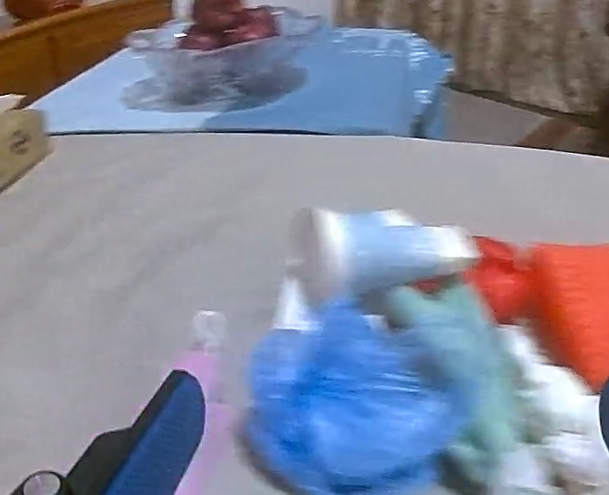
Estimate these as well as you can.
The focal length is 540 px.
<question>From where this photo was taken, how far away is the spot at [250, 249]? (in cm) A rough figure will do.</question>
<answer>Approximately 40 centimetres</answer>
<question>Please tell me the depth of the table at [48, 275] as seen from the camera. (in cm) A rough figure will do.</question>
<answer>Approximately 39 centimetres</answer>
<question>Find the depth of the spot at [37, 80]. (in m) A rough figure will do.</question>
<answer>Approximately 1.18 metres</answer>
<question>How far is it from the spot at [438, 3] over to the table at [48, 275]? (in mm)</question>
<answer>Approximately 2225 millimetres</answer>
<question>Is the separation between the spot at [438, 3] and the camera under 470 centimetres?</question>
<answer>Yes</answer>
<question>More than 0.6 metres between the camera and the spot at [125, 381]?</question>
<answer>No</answer>
